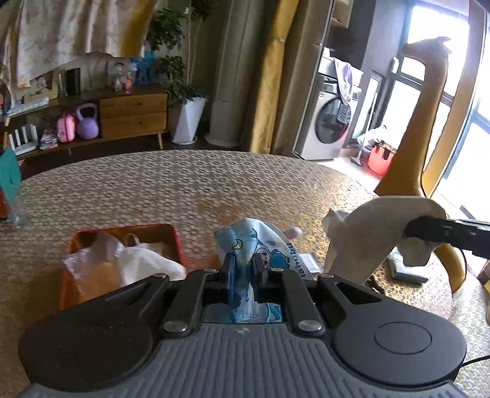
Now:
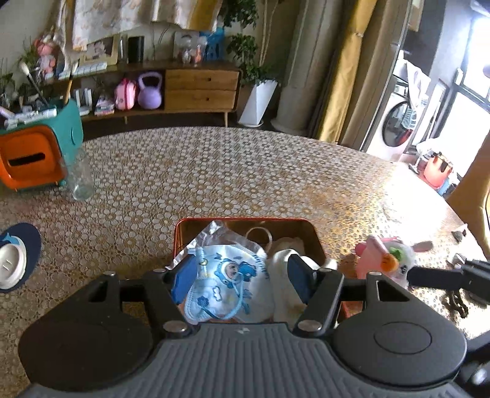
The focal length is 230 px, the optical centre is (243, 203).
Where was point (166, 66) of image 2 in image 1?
[101, 95]
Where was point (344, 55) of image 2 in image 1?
[268, 62]
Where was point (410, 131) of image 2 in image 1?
[347, 125]
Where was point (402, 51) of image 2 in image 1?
[327, 49]
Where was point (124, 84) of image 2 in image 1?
[64, 117]
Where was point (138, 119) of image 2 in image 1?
[81, 150]
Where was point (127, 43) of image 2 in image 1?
[65, 76]
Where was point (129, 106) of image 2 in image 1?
[70, 138]
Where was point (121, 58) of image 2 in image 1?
[61, 92]
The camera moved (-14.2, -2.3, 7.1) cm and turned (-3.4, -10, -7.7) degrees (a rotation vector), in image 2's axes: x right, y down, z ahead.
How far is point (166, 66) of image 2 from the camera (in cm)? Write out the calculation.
Match in image 1: (101, 95)
Lens distortion: too large to triangulate
Depth ≈ 124.0 cm
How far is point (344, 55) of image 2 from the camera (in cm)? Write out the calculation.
Match in image 1: (268, 62)
Lens distortion: too large to triangulate
Depth ≈ 117.9 cm
